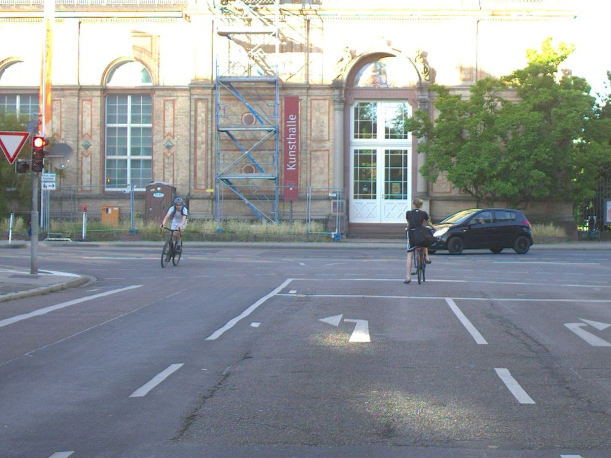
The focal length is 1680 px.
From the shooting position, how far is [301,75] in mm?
71987

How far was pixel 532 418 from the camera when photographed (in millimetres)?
12455

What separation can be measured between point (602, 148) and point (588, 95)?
12.0ft

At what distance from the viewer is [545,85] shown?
67.5 metres

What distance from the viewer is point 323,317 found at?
23765 mm

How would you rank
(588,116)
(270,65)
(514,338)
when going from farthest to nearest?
1. (270,65)
2. (588,116)
3. (514,338)

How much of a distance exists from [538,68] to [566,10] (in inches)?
157

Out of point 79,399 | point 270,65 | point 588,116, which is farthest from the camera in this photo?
point 270,65

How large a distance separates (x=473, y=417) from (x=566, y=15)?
2375 inches

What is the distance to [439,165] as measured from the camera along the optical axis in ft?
224

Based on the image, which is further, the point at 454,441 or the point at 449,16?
the point at 449,16

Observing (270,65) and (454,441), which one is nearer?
(454,441)

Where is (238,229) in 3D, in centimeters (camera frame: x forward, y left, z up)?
(6771, 267, -3)

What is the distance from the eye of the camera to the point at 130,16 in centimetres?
7318

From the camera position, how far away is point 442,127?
68.3 metres

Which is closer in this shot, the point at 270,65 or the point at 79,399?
the point at 79,399

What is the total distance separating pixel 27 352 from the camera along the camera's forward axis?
18.4 meters

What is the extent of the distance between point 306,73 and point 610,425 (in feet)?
198

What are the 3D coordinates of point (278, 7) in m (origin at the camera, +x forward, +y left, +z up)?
(71.90, 1.14, 9.42)

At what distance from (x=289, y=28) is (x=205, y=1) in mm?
4466

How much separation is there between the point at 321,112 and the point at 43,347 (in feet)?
175

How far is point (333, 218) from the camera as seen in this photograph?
71.8 meters

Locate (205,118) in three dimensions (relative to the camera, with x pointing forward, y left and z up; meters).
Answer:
(72.99, 4.33, 4.75)
